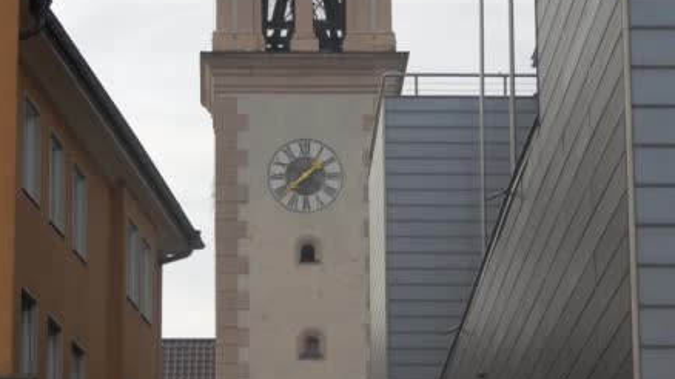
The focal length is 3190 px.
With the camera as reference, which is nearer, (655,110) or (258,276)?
(655,110)

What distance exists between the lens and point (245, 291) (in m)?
71.2

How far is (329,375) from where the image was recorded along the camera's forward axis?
233ft

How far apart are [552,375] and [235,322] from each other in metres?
41.0

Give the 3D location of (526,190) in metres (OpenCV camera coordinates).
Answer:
(1.87, 0.01, 31.56)

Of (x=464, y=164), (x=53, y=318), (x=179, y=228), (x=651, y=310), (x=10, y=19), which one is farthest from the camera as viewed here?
(x=464, y=164)

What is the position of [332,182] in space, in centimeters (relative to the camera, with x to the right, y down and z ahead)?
(-12, -16, 7256)

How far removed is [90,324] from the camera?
3971 centimetres

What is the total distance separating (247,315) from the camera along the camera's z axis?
233 ft

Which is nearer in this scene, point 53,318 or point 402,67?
point 53,318

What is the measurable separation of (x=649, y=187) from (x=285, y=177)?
48256 mm

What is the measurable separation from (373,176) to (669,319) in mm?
37401

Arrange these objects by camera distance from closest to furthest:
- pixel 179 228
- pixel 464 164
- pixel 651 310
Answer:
pixel 651 310 < pixel 179 228 < pixel 464 164

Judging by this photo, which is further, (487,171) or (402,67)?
(402,67)

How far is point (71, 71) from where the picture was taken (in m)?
36.0

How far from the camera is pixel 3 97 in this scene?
2796cm

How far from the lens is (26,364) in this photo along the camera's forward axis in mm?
34050

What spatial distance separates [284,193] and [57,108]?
3519 cm

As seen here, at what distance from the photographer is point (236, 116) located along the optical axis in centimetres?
7241

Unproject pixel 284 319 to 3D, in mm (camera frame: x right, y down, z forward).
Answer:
(-1186, 2904, 71201)

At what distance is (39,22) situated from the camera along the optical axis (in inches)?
1226

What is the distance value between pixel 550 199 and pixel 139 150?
1375 cm

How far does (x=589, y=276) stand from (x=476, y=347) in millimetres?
13725
